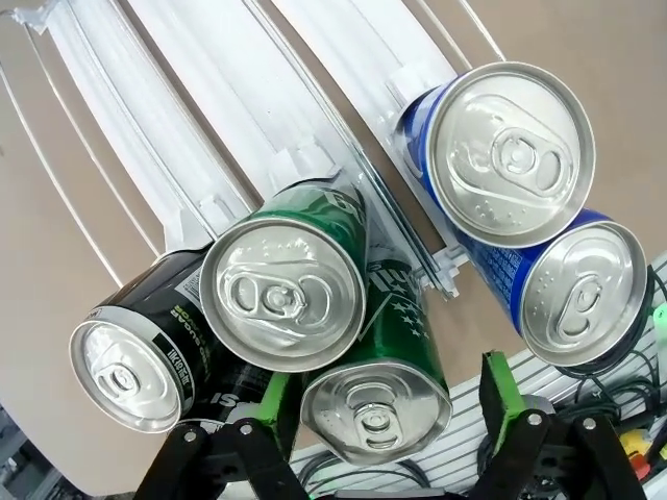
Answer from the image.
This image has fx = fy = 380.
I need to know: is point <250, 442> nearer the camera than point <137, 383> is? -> Yes.
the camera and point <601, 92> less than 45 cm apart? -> Yes.
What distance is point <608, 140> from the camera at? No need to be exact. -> 21 cm.
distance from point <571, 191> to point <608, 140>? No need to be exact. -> 18 cm.
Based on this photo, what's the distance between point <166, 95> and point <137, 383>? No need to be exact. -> 19 cm.
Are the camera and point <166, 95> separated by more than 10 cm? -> Yes.
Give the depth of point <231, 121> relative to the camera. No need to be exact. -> 22 cm.
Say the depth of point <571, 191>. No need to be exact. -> 9 cm.
